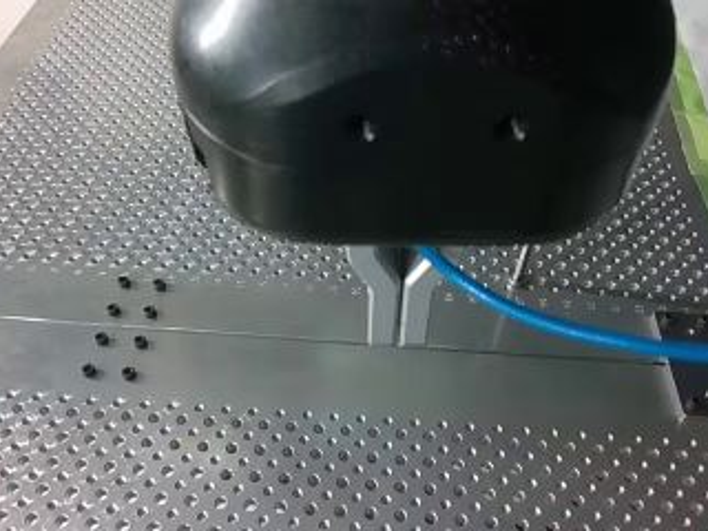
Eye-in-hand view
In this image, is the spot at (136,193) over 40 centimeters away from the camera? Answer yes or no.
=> yes
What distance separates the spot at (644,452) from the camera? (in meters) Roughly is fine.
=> 0.48 meters
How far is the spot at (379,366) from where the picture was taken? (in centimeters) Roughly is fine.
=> 52 centimeters
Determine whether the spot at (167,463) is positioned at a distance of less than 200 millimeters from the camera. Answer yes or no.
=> no
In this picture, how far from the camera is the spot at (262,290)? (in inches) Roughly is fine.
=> 23 inches
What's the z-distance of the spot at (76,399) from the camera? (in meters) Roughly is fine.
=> 0.49 meters
